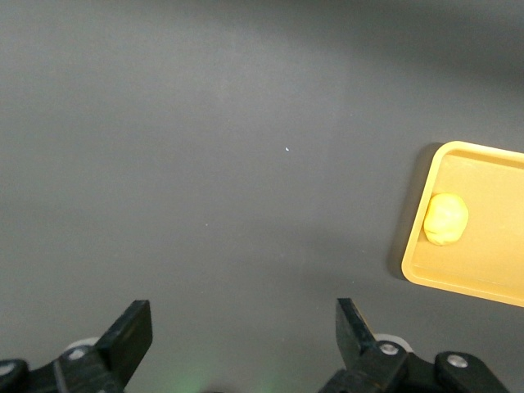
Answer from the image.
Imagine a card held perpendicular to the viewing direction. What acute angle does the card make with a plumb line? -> 79 degrees
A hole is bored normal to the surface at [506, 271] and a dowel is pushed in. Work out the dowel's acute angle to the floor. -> 90 degrees
